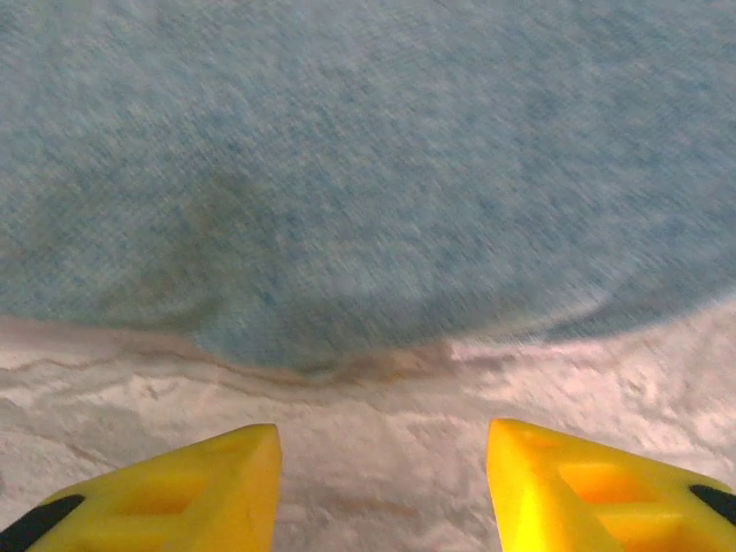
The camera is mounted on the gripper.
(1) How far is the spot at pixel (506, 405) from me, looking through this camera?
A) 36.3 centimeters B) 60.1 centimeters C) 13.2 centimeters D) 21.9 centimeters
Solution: C) 13.2 centimeters
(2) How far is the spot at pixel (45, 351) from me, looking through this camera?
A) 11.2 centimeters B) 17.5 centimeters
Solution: A) 11.2 centimeters
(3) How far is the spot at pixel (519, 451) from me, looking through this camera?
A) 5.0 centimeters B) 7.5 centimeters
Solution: B) 7.5 centimeters
